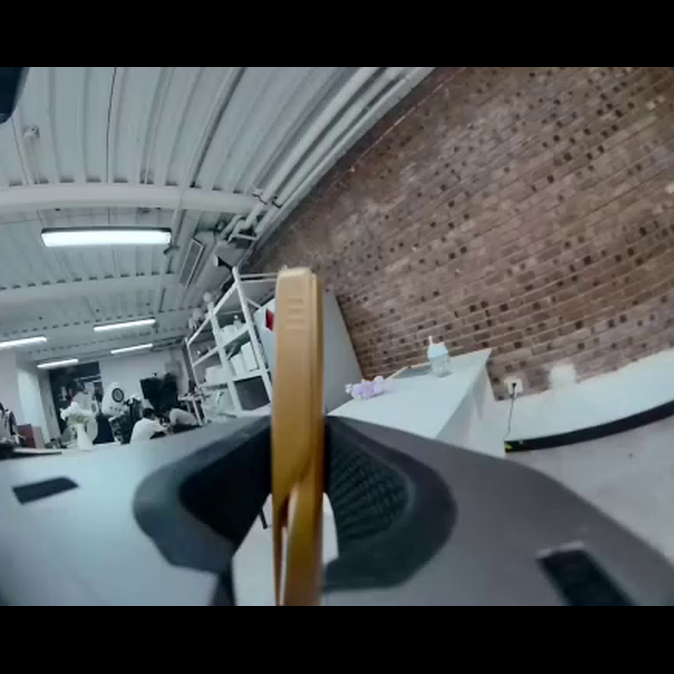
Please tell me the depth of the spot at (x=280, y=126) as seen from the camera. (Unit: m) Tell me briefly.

Its depth is about 1.52 metres.

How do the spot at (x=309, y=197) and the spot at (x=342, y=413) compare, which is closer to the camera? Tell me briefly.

The spot at (x=342, y=413).

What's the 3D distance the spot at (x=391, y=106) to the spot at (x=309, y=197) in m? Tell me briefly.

Best guess: 1.13 metres.

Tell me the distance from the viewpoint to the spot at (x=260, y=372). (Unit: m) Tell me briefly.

2.04 metres or so.

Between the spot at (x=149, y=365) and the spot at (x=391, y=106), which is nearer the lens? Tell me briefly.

That would be the spot at (x=391, y=106).

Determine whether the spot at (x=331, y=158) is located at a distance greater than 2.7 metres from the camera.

No.

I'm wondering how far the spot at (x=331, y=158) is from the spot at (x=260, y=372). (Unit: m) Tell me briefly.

They're about 1.97 metres apart.

